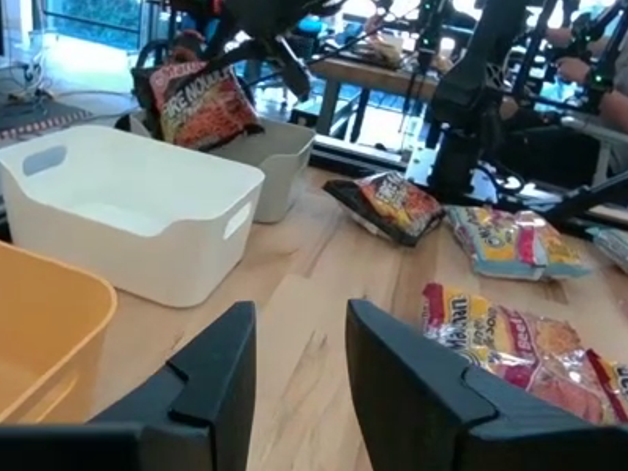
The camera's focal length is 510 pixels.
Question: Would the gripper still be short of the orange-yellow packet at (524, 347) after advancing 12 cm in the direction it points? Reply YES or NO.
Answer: YES.

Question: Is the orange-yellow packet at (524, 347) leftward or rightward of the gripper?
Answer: Right.

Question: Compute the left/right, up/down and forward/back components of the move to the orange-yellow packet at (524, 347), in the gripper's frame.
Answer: Right: 18.2 cm, down: 14.1 cm and forward: 21.3 cm.

